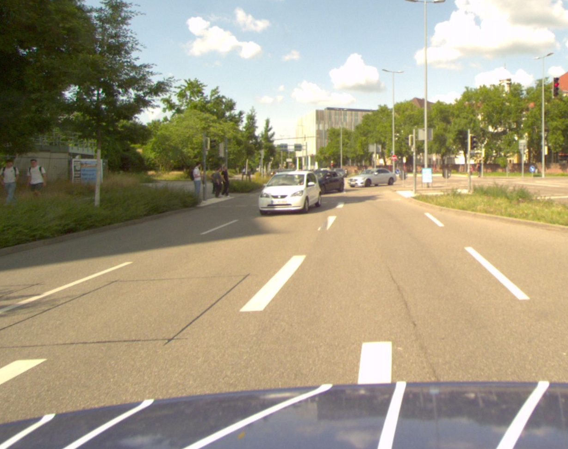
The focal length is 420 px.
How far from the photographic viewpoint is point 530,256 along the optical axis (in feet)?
21.8

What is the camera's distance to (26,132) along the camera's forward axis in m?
21.2

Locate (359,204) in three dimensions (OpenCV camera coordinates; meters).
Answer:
(3.39, -0.82, 18.21)

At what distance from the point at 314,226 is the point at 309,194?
3310 millimetres

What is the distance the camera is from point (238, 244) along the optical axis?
1042cm

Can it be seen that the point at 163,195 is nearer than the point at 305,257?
No

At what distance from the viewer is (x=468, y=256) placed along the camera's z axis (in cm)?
708

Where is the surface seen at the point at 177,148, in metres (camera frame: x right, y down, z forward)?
(-10.66, -8.32, 49.87)

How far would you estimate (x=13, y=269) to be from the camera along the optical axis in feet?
31.4

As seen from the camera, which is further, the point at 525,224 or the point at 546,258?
the point at 525,224

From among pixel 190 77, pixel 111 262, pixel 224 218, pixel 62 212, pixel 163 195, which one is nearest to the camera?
pixel 111 262

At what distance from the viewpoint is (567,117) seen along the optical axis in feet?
216

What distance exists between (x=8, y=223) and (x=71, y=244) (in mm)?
1304

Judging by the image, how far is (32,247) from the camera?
1135 centimetres

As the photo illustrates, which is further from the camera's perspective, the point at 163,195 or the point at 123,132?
the point at 163,195

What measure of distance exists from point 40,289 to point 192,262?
2151 millimetres

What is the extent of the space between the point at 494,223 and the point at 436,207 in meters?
3.85

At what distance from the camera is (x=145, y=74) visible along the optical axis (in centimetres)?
1436

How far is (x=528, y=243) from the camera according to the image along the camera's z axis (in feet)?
25.2

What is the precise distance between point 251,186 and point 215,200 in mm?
5847

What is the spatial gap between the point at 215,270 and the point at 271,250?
166 cm

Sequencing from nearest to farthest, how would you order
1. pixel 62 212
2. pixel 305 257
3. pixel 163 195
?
pixel 305 257, pixel 62 212, pixel 163 195

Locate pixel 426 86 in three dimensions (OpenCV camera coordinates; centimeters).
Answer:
(893, -865, 2465)
